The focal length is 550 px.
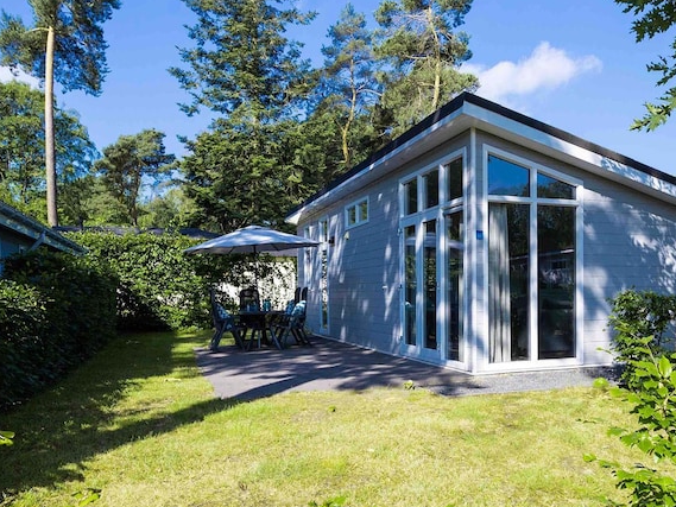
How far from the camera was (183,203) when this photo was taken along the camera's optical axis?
42128 millimetres

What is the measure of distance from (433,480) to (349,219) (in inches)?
382

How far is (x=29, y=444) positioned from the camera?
15.8 ft

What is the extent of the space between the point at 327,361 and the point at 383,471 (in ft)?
18.7

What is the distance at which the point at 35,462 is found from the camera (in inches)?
171

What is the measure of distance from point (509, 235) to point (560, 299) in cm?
132

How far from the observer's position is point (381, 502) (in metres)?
3.31

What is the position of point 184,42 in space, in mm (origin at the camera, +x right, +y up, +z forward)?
(-6885, 9682, 28252)

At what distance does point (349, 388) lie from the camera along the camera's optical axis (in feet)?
22.5

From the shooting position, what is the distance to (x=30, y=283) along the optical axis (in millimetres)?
8040

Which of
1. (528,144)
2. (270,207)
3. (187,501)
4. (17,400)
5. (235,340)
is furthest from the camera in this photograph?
(270,207)

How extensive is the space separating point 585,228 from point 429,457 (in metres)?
5.61

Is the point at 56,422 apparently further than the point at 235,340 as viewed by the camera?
No

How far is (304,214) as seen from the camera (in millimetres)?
16424

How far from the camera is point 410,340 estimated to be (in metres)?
9.60

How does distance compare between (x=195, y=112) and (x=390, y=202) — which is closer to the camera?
(x=390, y=202)

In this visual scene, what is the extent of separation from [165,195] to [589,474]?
4718 cm

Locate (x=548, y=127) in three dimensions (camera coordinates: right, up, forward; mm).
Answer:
(3001, 1764, 7679)

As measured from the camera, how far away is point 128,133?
144 ft

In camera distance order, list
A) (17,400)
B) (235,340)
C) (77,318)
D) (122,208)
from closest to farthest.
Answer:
(17,400)
(77,318)
(235,340)
(122,208)

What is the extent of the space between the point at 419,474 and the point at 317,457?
0.87 meters

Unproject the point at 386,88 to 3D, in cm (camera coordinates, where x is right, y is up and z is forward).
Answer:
(251, 776, 2723)

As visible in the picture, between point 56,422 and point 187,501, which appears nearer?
point 187,501
